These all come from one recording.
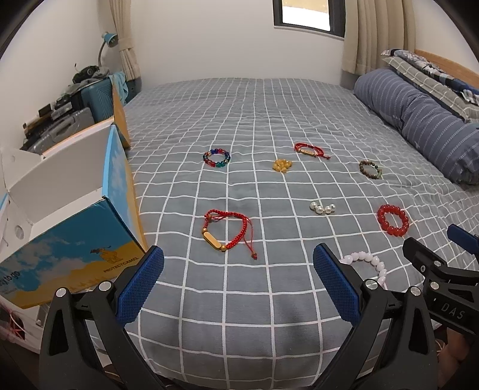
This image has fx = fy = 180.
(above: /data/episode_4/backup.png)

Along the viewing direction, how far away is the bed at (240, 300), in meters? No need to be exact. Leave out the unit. 0.17
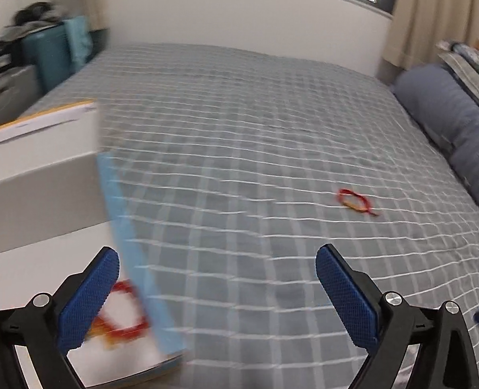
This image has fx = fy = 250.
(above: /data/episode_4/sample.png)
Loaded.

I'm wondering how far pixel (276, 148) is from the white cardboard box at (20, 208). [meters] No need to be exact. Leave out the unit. 0.50
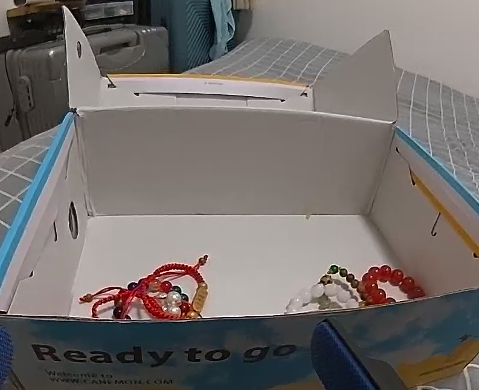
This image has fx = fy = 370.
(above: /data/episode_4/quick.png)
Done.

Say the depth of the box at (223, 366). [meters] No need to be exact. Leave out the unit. 0.17
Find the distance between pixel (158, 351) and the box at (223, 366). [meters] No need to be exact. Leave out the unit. 0.04
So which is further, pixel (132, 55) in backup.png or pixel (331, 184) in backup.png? pixel (132, 55) in backup.png
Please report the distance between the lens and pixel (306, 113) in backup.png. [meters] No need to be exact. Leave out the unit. 0.66
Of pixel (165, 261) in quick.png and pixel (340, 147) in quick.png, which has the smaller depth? pixel (165, 261) in quick.png
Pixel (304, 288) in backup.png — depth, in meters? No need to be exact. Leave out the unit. 0.18
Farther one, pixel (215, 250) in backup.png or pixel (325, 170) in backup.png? pixel (325, 170) in backup.png
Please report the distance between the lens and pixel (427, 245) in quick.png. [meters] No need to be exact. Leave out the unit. 0.33
